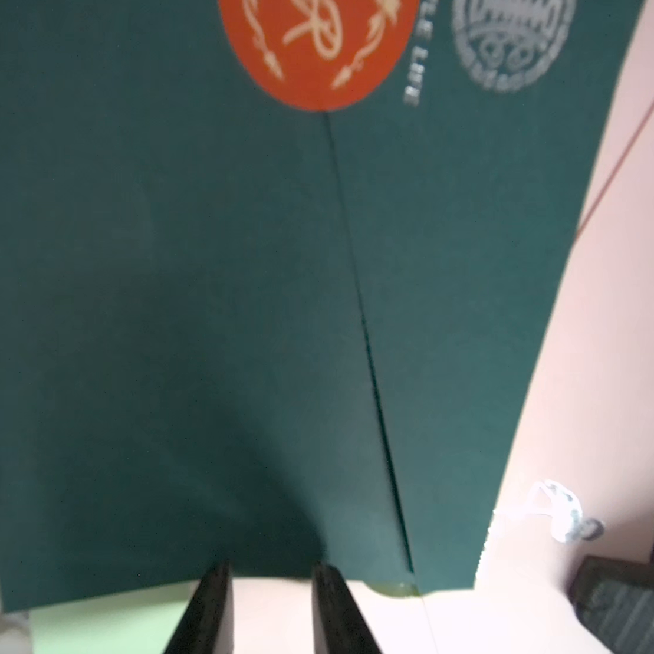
Prompt: If an outpainting tool extended the scene outward past the light green envelope @ <96, 648>, away from the silver stamp, which border would grow, right or left?
[a] right
[b] left
Response: [b]

Prompt: Which way, right or left, would the orange round seal travel in the picture if someone kicked it straight away from the light green envelope @ <96, 648>?
[a] right
[b] left
Response: [a]

Prompt: To crop this photo so the silver stamp stays in but the dark green envelope @ <174, 331> is cut off, which side should I trim from, right or left?
[a] right
[b] left
Response: [b]

Prompt: Which side of the pink envelope @ <572, 391>, left or right from the camera's view, is nearer to the dark green envelope @ <174, 331> for a hand to reach in?
[a] right
[b] left
Response: [b]

Prompt: If the pink envelope @ <572, 391> were moved halfway toward the orange round seal, would it then be left of the orange round seal in the camera's view?
[a] yes
[b] no
Response: [b]

